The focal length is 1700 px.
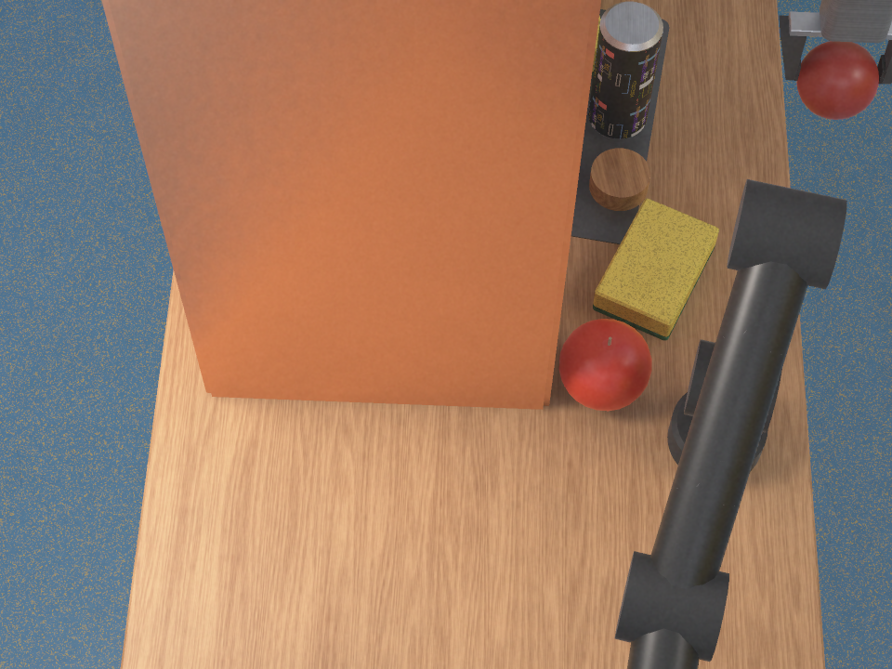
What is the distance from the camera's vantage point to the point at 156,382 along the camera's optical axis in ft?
7.123

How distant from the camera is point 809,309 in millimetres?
2226

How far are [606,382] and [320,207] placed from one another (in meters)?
0.317

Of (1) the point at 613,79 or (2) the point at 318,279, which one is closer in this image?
(2) the point at 318,279

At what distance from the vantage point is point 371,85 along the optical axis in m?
1.017

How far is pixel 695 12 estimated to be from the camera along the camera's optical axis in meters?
1.594

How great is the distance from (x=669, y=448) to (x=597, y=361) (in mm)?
98

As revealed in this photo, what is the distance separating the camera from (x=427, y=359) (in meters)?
1.323

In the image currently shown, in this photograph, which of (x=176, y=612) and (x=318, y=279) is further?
(x=176, y=612)

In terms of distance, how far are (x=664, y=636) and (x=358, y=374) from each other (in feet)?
1.237

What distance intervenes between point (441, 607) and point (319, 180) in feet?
1.245

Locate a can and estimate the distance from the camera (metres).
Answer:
(624, 69), 1.428 metres

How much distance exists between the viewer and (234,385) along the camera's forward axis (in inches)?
54.18

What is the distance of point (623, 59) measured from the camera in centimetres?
141.8

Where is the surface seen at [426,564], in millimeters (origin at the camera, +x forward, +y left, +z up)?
(1328, 16, -180)

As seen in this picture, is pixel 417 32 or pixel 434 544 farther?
pixel 434 544

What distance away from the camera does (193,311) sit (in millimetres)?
1272

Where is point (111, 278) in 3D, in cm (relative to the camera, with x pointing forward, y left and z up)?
(224.5, 44.2, 7.4)
